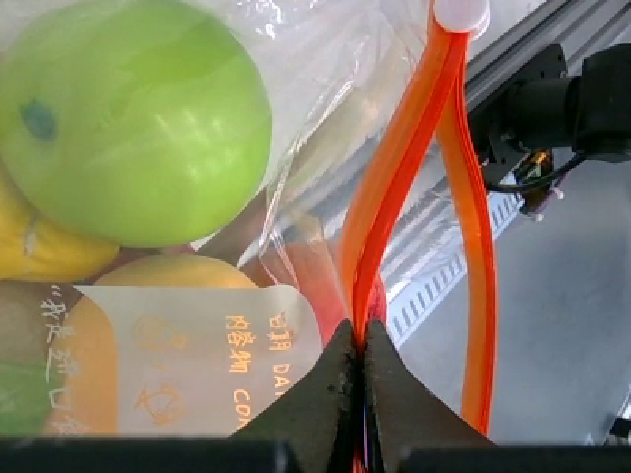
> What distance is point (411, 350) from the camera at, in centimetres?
~50.4 cm
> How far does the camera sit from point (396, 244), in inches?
~19.1 in
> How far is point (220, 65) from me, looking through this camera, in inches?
~8.4 in
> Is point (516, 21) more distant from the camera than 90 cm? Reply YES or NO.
NO
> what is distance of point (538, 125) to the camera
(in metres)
~0.540 m
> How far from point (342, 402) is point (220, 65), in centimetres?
~15.0 cm
